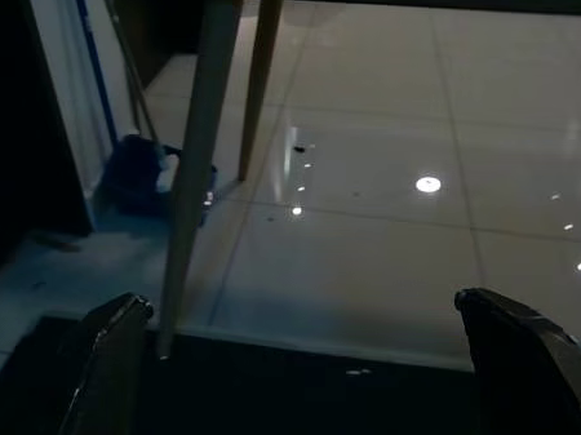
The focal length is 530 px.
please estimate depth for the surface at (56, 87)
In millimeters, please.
The surface at (56, 87) sits about 1078 millimeters away.

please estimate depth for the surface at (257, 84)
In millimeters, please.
The surface at (257, 84) sits about 1246 millimeters away.

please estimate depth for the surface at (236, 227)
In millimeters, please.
The surface at (236, 227) sits about 1336 millimeters away.

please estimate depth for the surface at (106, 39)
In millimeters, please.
The surface at (106, 39) sits about 1249 millimeters away.

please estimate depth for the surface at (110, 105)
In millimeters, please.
The surface at (110, 105) sits about 1282 millimeters away.

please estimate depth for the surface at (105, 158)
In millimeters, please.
The surface at (105, 158) sits about 1316 millimeters away.

